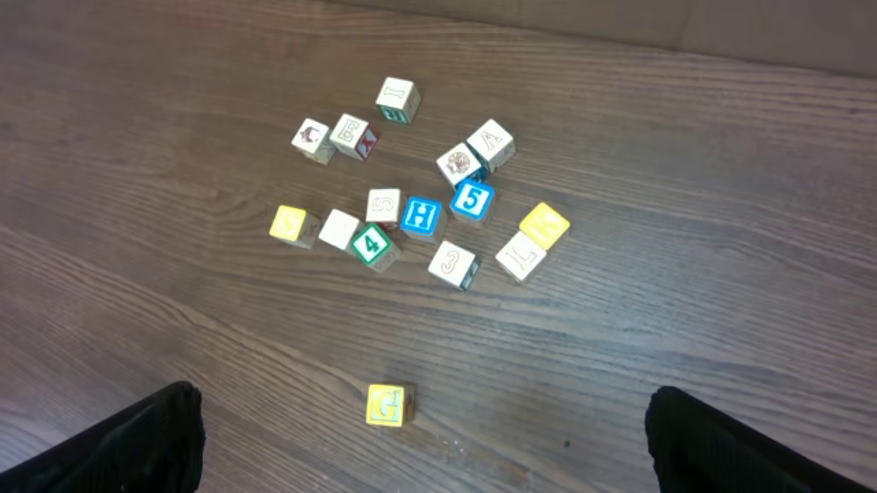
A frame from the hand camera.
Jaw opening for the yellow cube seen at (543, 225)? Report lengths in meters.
approximately 0.029m
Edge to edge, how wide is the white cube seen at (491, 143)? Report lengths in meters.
approximately 0.038m
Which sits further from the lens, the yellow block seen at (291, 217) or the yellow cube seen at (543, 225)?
the yellow block
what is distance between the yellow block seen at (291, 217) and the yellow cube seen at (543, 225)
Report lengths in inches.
approximately 9.0in
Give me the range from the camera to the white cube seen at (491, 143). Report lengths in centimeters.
approximately 38.8cm
